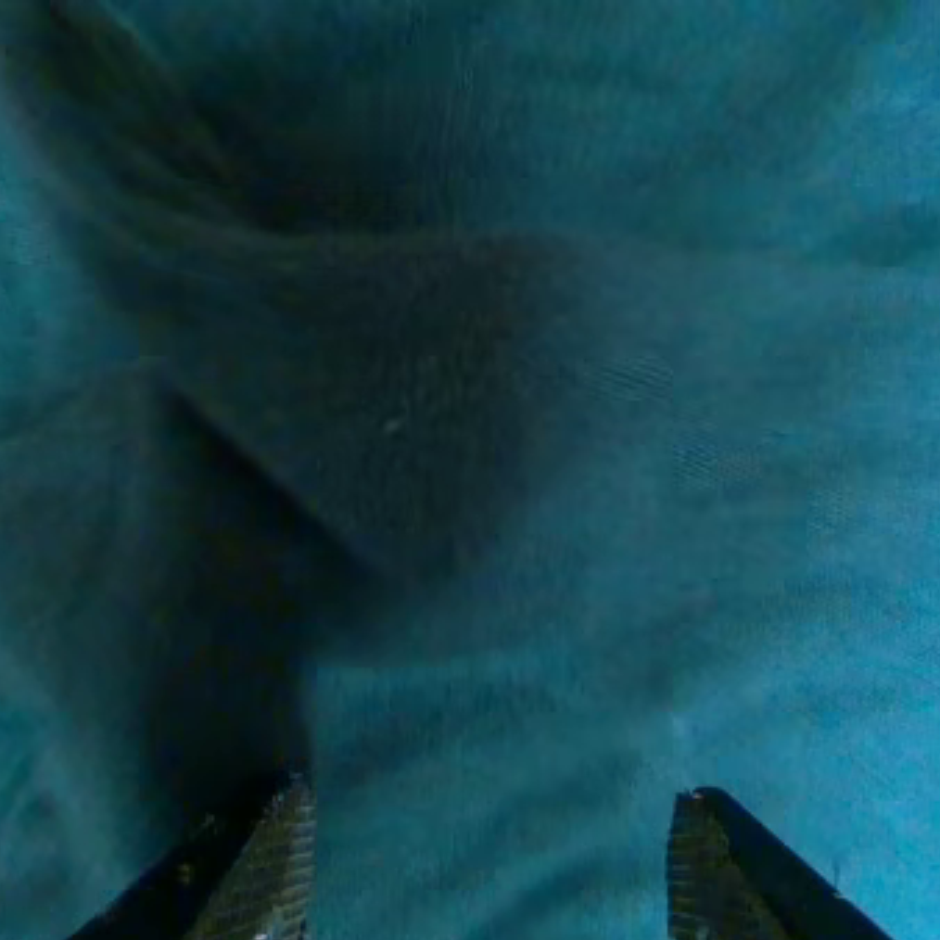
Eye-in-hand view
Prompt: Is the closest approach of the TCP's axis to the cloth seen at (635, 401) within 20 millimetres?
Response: no

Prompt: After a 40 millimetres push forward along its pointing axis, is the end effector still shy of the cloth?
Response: no

